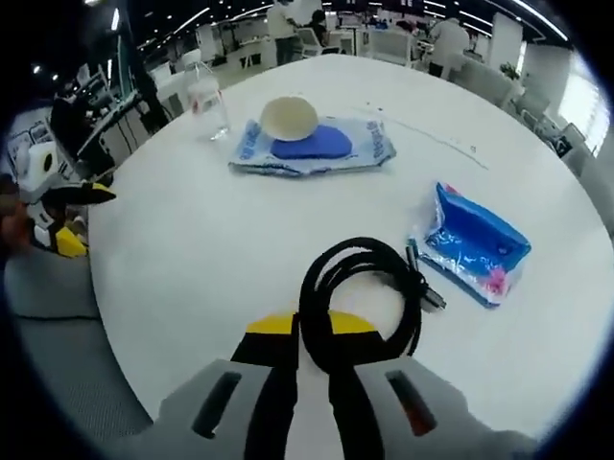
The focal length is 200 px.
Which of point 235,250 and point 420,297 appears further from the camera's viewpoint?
point 235,250

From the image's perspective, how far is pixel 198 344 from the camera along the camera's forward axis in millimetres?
145

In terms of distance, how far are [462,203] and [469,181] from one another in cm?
11.6

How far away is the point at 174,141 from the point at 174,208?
24.0 cm

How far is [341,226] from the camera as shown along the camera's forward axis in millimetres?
201

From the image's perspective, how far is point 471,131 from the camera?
298 mm

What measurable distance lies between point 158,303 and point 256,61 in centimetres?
535.5

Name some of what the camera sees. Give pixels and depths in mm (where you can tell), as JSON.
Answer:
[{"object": "blue-and-white flat pack", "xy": [311, 146], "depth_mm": 256}, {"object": "clear bottle", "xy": [207, 102]}, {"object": "white round bench", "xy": [221, 259], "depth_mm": 192}, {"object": "blue tissue packet", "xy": [475, 251], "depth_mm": 156}]

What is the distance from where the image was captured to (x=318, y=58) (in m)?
0.65

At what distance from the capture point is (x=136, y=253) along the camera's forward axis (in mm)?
204

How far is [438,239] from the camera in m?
0.17

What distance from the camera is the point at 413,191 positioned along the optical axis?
21.9cm

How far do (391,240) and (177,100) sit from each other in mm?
2063

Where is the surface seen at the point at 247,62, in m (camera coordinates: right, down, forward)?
(-1.538, -3.982, 3.533)

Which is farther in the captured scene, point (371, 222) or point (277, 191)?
point (277, 191)

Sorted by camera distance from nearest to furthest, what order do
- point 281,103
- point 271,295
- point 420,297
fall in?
point 420,297 < point 271,295 < point 281,103

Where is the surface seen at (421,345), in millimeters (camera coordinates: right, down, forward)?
(94, 100, 131)

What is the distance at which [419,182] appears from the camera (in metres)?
0.23
